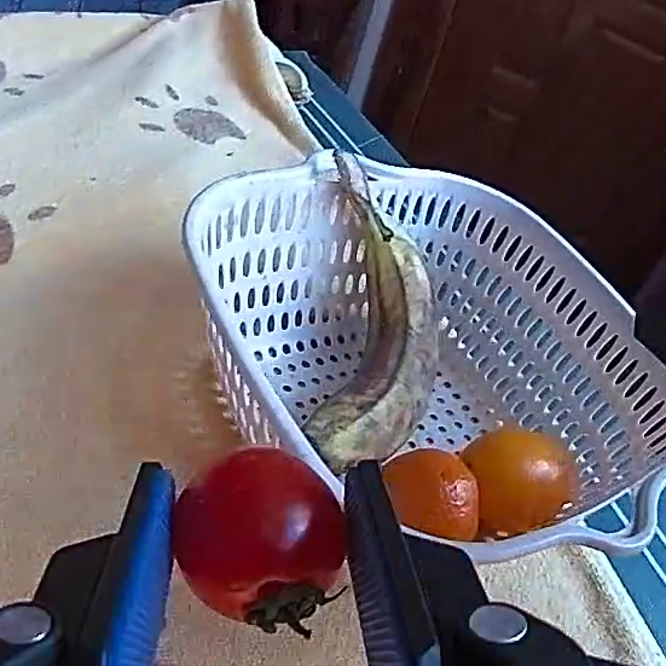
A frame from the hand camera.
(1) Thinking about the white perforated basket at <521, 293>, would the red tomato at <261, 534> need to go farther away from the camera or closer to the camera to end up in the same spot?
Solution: Farther.
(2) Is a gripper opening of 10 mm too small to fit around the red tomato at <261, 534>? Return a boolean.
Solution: True
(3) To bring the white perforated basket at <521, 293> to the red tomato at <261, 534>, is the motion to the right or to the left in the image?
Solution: Left.
